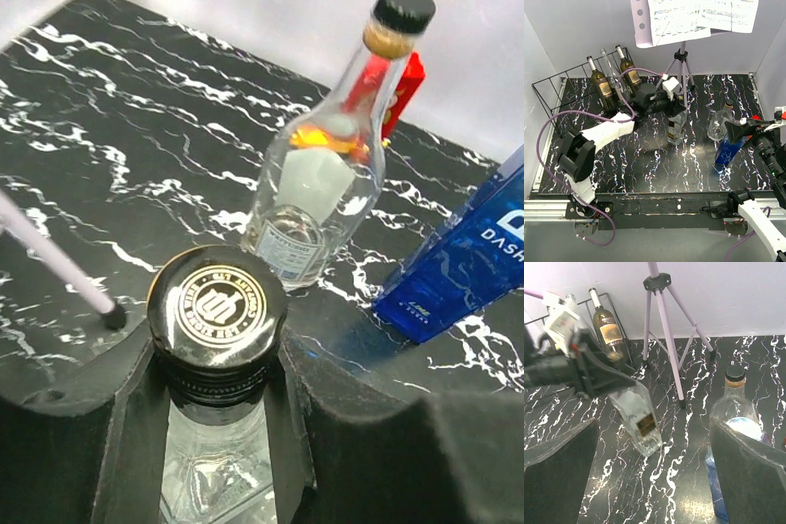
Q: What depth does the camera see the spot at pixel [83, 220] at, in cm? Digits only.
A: 40.3
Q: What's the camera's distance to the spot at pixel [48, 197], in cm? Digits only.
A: 40.7
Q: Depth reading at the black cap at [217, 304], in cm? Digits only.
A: 9.3
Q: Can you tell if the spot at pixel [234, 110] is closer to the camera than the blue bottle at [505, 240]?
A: No
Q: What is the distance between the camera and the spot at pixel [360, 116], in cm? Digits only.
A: 26.2
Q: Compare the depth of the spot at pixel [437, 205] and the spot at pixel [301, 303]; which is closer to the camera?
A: spot at pixel [301, 303]
